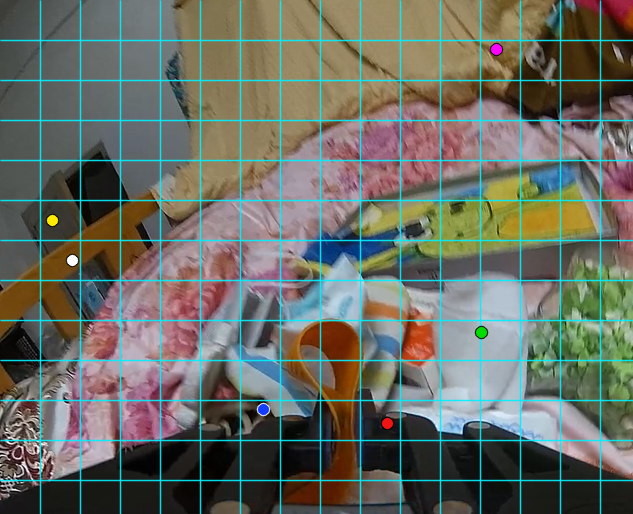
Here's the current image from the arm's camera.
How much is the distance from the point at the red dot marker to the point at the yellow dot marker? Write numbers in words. Two hundred twenty centimetres.
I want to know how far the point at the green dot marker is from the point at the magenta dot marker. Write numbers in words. Eighty centimetres.
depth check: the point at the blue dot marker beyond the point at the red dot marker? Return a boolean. True
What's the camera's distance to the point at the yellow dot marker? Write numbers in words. One hundred seventy-one centimetres.
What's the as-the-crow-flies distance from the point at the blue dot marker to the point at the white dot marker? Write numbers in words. Sixty centimetres.
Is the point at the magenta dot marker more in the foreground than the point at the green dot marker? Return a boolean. False
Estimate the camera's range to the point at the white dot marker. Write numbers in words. Sixty-three centimetres.
